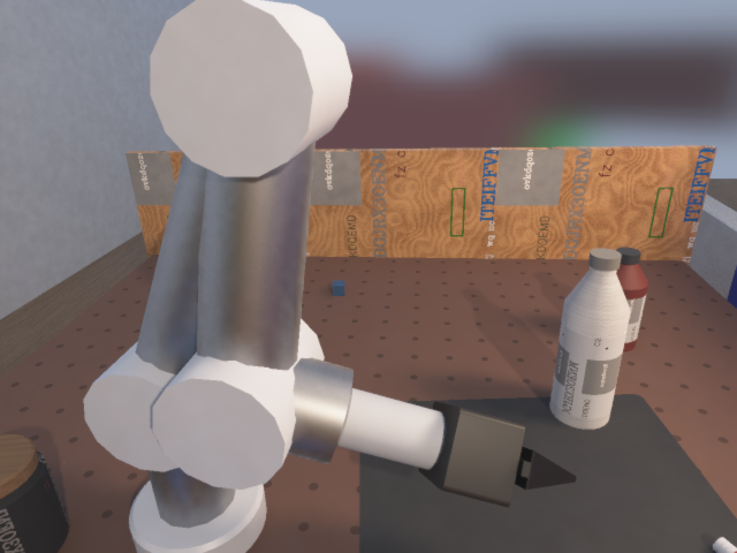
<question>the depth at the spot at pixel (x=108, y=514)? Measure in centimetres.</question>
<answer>51.3 cm</answer>
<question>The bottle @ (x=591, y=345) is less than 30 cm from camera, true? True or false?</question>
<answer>false</answer>
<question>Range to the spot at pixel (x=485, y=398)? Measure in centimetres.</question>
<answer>65.7 cm</answer>
